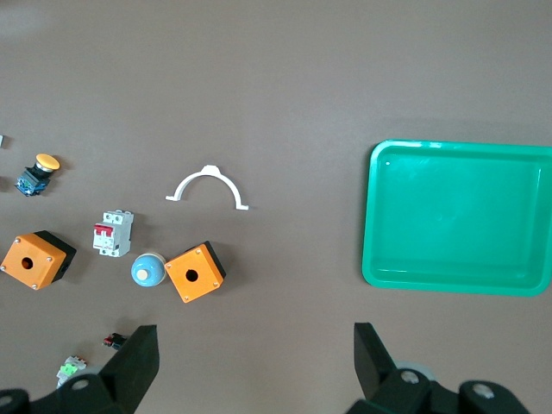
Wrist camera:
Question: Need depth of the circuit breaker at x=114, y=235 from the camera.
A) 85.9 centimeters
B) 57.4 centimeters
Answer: B) 57.4 centimeters

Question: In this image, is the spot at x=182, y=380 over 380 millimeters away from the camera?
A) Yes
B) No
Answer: A) Yes

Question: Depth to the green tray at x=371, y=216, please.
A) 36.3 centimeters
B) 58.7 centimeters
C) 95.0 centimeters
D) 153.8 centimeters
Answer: B) 58.7 centimeters

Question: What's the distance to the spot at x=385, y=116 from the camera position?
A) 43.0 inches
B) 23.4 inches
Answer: B) 23.4 inches

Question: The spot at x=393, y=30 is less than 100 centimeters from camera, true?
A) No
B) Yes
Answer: B) Yes

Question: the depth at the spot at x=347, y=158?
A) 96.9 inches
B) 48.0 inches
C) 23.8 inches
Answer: C) 23.8 inches

